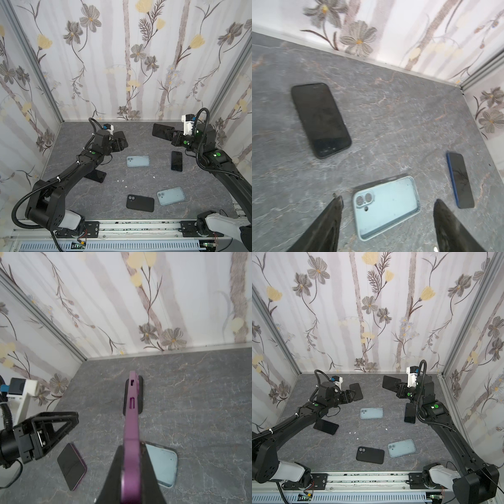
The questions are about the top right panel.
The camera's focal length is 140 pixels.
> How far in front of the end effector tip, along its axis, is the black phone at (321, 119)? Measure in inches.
The forward offset of the black phone at (321, 119) from the gripper's fingertips along the gripper's pointing direction is 7.8in.
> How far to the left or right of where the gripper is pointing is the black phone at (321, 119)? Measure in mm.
The lateral move that lines the hand up with the black phone at (321, 119) is 132mm left.
